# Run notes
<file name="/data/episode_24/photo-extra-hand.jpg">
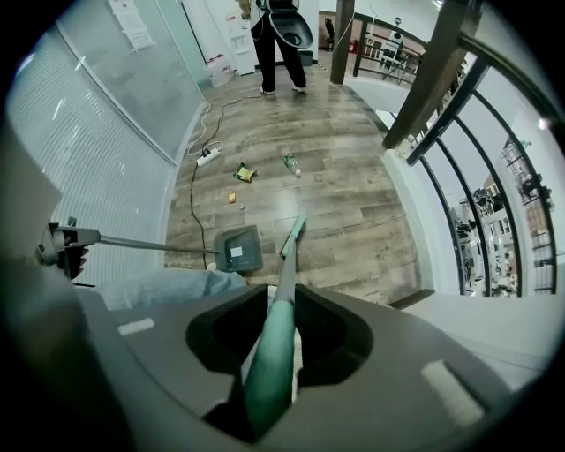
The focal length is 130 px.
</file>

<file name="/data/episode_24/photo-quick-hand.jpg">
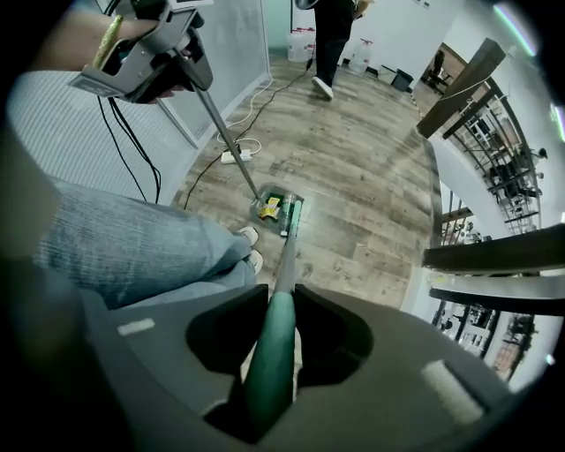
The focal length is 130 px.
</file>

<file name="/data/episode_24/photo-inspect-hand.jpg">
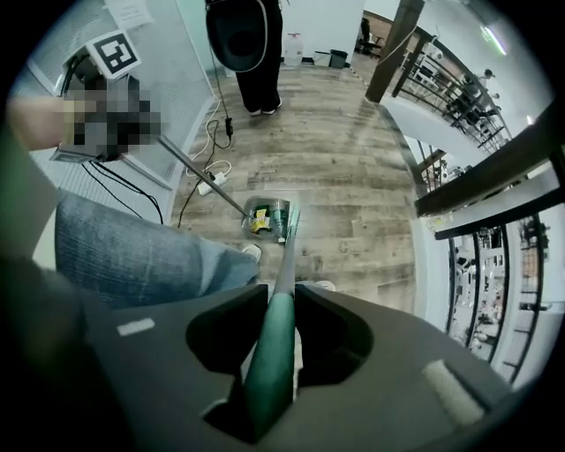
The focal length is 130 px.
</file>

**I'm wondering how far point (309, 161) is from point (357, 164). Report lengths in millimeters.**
approx. 376mm

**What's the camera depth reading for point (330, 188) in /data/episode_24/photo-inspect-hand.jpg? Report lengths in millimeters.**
approx. 852mm

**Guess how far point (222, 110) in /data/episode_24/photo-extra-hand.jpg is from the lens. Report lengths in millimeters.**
approx. 1317mm

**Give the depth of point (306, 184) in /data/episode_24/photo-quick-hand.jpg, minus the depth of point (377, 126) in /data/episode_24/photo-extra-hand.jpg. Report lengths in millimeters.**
-182mm

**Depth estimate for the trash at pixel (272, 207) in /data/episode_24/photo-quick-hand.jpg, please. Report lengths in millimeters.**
approx. 759mm

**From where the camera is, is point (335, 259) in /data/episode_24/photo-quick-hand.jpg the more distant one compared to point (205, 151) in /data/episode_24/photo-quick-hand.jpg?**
no

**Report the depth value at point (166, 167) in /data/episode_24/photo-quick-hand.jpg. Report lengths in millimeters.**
approx. 713mm

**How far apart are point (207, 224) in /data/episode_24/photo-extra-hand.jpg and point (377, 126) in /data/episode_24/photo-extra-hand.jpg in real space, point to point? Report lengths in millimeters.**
approx. 1770mm

